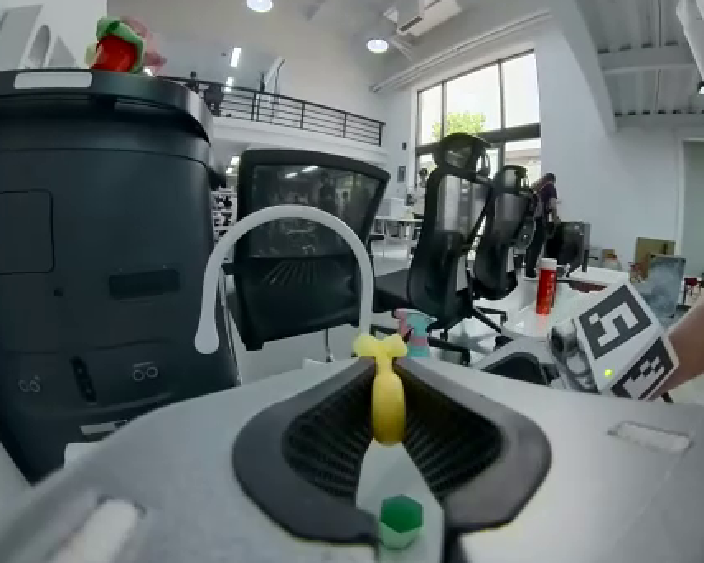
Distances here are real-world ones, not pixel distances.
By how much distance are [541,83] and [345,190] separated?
15.659 feet

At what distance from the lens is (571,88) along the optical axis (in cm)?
229.7

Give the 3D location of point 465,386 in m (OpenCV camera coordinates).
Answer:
(0.038, 0.037, 0.080)

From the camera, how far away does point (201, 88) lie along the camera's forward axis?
141.84 inches

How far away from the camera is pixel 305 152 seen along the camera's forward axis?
589 mm

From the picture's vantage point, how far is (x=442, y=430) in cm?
8.0

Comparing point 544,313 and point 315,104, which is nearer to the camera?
point 544,313

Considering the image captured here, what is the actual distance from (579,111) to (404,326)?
15.564 ft

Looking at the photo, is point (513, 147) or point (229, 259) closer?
point (229, 259)

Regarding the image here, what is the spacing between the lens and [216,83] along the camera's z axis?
142.85 inches

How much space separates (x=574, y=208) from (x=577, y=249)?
0.912 metres

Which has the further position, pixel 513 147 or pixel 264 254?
pixel 513 147

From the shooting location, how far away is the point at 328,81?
460.1 centimetres

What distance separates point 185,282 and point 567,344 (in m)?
0.537

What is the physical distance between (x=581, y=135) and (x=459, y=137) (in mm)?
3864

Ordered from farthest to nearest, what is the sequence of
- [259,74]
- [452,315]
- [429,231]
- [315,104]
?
[315,104] > [259,74] > [452,315] > [429,231]

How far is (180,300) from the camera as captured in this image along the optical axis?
1.338 feet

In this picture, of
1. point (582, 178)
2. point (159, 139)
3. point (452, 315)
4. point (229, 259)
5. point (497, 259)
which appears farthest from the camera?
point (582, 178)

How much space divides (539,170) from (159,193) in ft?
16.933

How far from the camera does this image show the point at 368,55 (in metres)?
4.717

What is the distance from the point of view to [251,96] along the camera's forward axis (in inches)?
161.62

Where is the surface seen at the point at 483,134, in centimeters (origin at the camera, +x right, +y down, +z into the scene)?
(268.6, -296.3, 407.4)

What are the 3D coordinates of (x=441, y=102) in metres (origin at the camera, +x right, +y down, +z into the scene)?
(2.034, -4.125, 4.609)
